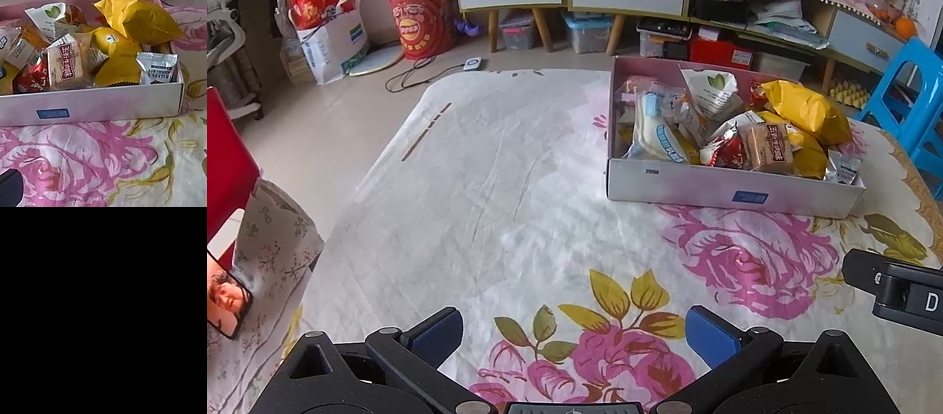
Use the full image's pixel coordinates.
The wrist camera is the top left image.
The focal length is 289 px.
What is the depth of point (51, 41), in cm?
36.7
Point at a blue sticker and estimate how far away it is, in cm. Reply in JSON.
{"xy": [53, 114], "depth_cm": 27.9}
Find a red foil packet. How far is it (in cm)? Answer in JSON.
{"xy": [32, 80], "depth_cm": 27.7}
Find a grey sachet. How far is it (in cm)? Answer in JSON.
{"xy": [158, 70], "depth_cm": 26.7}
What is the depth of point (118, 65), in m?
0.285
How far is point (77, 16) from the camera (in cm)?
35.7
